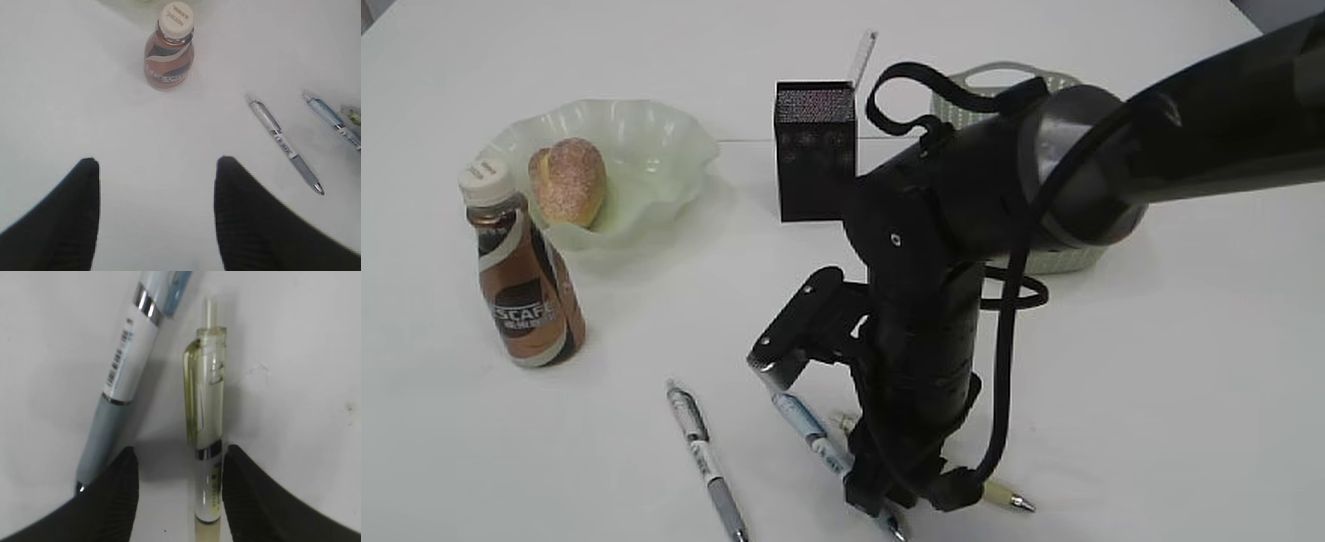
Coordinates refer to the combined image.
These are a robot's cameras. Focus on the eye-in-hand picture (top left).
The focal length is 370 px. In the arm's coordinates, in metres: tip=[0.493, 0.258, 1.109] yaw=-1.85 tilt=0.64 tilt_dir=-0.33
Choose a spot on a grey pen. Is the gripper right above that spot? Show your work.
Grey pen: at (284, 144)
Where the gripper would land: (141, 188)
Error right in the picture ≈ 0.180 m
Error up in the picture ≈ 0.056 m
Picture right, in the arm's axes = (cos(yaw), sin(yaw)) = (cos(-1.85), sin(-1.85)) = (-0.276, -0.961)
Picture up, in the arm's axes = (-sin(yaw), cos(yaw)) = (0.961, -0.276)
Move = error right · picture right + error up · picture up = 0.180 · (-0.276, -0.961) + 0.056 · (0.961, -0.276) = (0.004, -0.188) m
Target = tip + move = (0.493, 0.258) + (0.004, -0.188) = (0.497, 0.070) m
Distance to move = √(0.004² + (-0.188)²) = 0.188 m
Lined up (within 0.02 m)? 0.188 ≥ 0.02, so no
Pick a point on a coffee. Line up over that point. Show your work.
Coffee: at (171, 49)
Where the gripper would land: (141, 188)
Error right in the picture ≈ 0.025 m
Error up in the picture ≈ 0.133 m
Picture right, in the arm's axes = (cos(yaw), sin(yaw)) = (cos(-1.85), sin(-1.85)) = (-0.276, -0.961)
Picture up, in the arm's axes = (-sin(yaw), cos(yaw)) = (0.961, -0.276)
Move = error right · picture right + error up · picture up = 0.025 · (-0.276, -0.961) + 0.133 · (0.961, -0.276) = (0.121, -0.061) m
Target = tip + move = (0.493, 0.258) + (0.121, -0.061) = (0.614, 0.197) m
Distance to move = √(0.121² + (-0.061)²) = 0.136 m
Lined up before moving (within 0.02 m)? 0.136 ≥ 0.02, so no
